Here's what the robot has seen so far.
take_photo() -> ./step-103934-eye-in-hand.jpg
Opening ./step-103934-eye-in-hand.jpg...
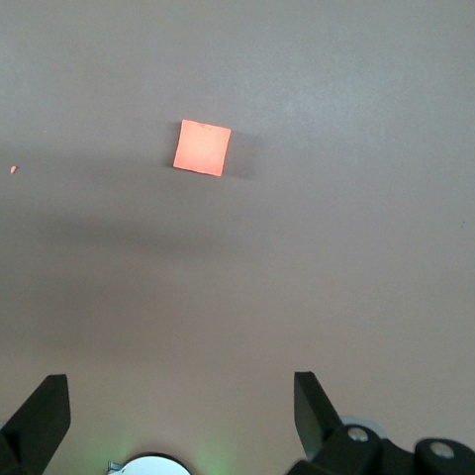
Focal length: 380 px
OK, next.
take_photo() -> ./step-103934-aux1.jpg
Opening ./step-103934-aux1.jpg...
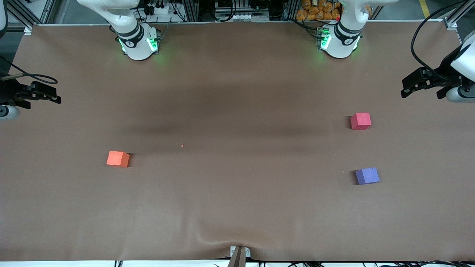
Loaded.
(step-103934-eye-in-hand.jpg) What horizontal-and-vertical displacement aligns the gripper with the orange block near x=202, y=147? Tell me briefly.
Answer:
Just 8 millimeters to the right and 137 millimeters up.
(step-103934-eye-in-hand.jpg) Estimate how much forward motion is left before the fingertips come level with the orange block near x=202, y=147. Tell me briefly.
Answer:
342 millimeters ahead.
